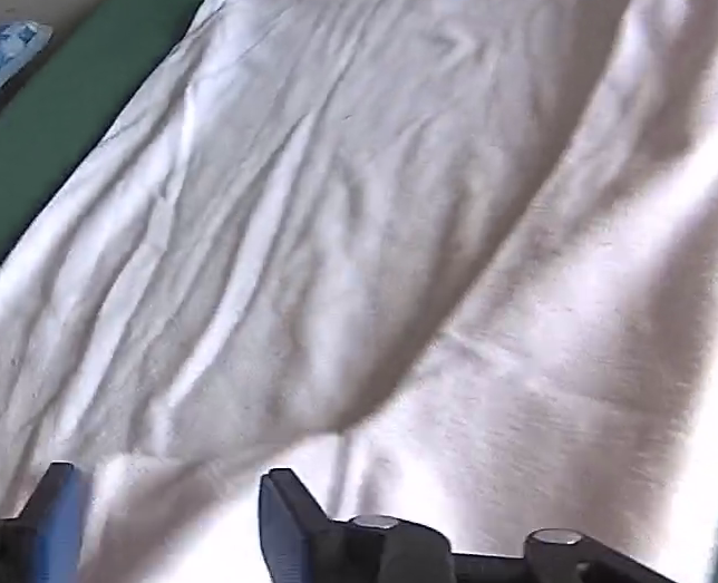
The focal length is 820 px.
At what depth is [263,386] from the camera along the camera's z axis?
26.4 centimetres

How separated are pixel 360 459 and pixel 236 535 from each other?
4.0 centimetres

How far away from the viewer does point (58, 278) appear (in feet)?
1.12

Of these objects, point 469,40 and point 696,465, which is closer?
point 696,465

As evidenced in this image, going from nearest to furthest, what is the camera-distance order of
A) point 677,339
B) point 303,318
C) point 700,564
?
1. point 700,564
2. point 677,339
3. point 303,318

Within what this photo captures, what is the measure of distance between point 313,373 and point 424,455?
0.169 feet

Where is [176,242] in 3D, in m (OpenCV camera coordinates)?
(-0.075, -0.020, 0.337)

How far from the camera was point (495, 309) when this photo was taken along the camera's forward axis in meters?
0.26

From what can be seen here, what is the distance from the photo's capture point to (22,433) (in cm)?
27.7

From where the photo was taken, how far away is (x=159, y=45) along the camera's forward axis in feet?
1.66

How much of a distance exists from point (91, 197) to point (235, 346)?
0.15m

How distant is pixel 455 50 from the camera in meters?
0.38

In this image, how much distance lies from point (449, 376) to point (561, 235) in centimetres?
6.5

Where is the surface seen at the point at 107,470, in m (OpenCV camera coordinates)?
(-0.077, 0.057, 0.249)

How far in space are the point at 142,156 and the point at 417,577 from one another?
34.3cm

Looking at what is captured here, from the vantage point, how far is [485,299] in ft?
0.86

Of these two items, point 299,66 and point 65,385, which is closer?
point 65,385

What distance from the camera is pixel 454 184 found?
0.31 meters

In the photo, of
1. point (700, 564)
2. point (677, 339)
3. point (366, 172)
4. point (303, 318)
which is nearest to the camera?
point (700, 564)

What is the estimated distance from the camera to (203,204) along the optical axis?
350mm

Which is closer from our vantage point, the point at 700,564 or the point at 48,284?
the point at 700,564

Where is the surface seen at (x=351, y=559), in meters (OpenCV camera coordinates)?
(0.000, 0.032, 0.098)

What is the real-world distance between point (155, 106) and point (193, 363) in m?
0.20
